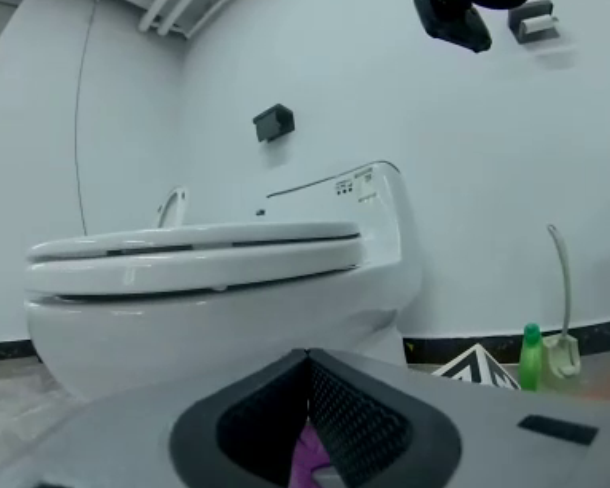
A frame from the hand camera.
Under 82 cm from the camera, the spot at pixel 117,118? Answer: nope
